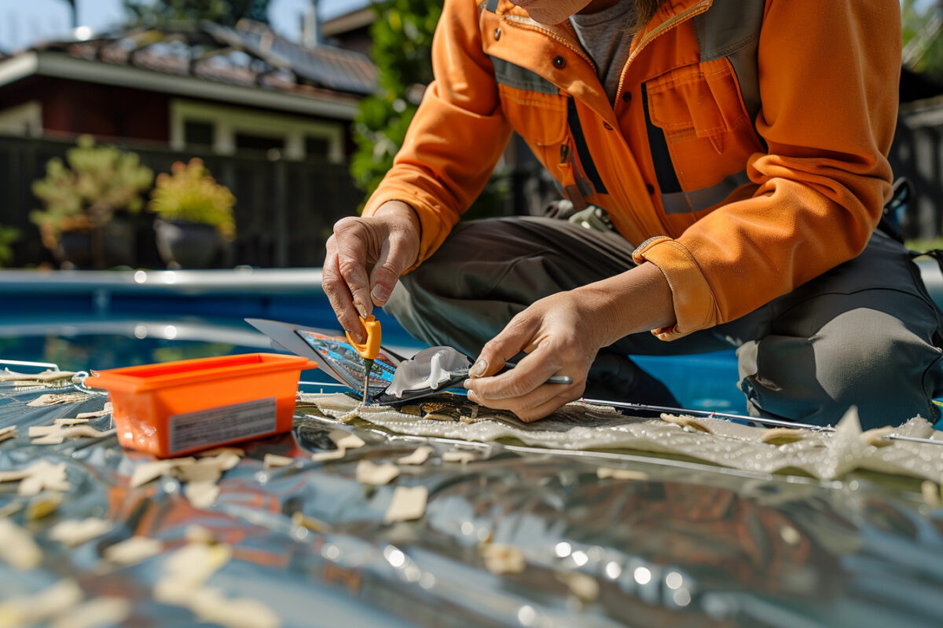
- how far away is the jacket chest pocket seen at (699, 123) from the camera in this shot
[m] Just the number.
= 1.19
- Check whether the distance from the camera to the orange plastic container exceeds 0.45 meters.
= Yes
- Estimate depth: pixel (523, 273). [m] Just the number.
= 1.37
- how much farther is pixel (445, 261) compared to pixel (676, 537)
[m] Just the number.
= 0.66
- What's the length of the vector from the orange plastic container seen at (202, 400) to the jacket chest pocket seen at (699, 123)? [m] Just the number.
= 0.67
